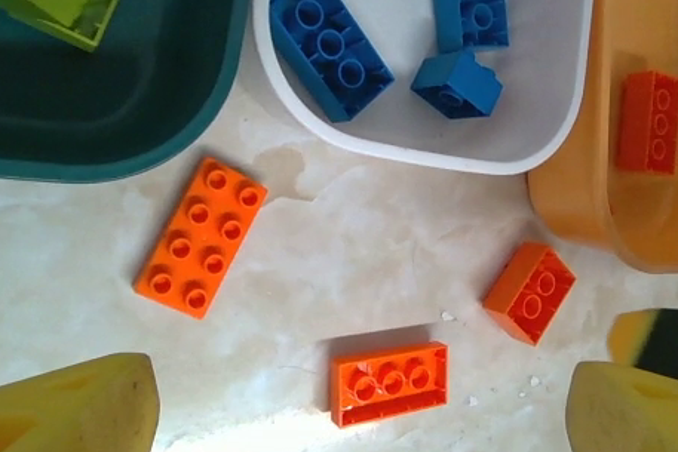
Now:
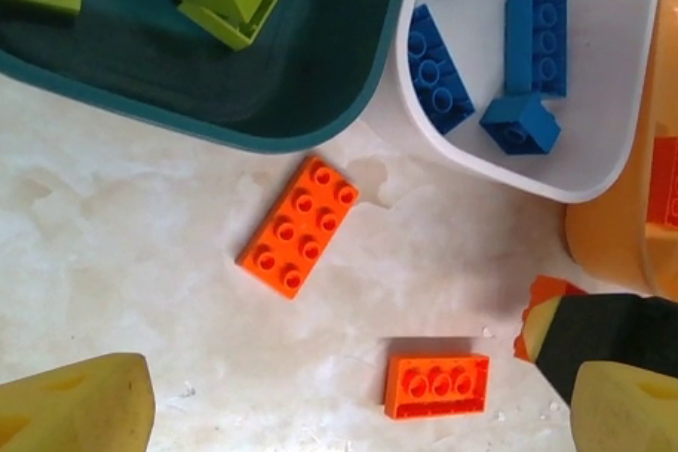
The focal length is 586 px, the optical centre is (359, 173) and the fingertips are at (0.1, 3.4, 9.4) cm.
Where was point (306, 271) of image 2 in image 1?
[213, 286]
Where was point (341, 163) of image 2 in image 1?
[246, 159]
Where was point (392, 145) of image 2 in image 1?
[302, 131]
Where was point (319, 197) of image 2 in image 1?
[217, 204]
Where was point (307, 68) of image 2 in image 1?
[176, 62]
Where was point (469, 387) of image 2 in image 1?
[427, 379]
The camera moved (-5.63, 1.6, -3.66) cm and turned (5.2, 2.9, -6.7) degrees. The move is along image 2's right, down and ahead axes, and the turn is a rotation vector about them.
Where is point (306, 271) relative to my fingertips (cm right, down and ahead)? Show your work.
Match in image 1: (213, 286)
Lens distortion: small
With the camera's turn undone = (213, 286) rotated by (-5.2, -2.9, 6.7) degrees = (162, 324)
Shift in x = 162 - 306 = -144 px
Pixels from centre = 162 - 359 = -197 px
Depth = (focal length * move right - pixels from centre * move ahead) / shift = (586 * (-5.63) - (-197) * (-3.66)) / (-144) = (-3299.18 - 721.02) / (-144) = -4020.2 / (-144) = 27.9 cm
Right of the camera = (x - centre x) * depth / focal length = (306 - 359) * 27.9 / 586 = -2.5 cm
Down from the camera = (y - centre y) * depth / focal length = (271 - 173) * 27.9 / 586 = 4.7 cm
From the fingertips = (right, down, depth) - fingertips = (-2.5, 4.7, 27.9) - (0.1, 3.4, 9.4) = (-2.6, 1.3, 18.5) cm
Between the fingers? no
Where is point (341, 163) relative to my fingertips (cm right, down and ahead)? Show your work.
Match in image 1: (246, 159)
Lens distortion: small
With the camera's turn undone = (246, 159) rotated by (-5.2, -2.9, 6.7) degrees = (214, 197)
Shift in x = 214 - 341 = -127 px
Pixels from centre = 214 - 359 = -145 px
Depth = (focal length * move right - pixels from centre * move ahead) / shift = (586 * (-5.63) - (-145) * (-3.66)) / (-127) = (-3299.18 - 530.7) / (-127) = -3829.88 / (-127) = 30.2 cm
Right of the camera = (x - centre x) * depth / focal length = (341 - 359) * 30.2 / 586 = -0.9 cm
Down from the camera = (y - centre y) * depth / focal length = (163 - 173) * 30.2 / 586 = -0.5 cm
From the fingertips = (right, down, depth) - fingertips = (-0.9, -0.5, 30.2) - (0.1, 3.4, 9.4) = (-1.0, -3.9, 20.8) cm
Between the fingers? no
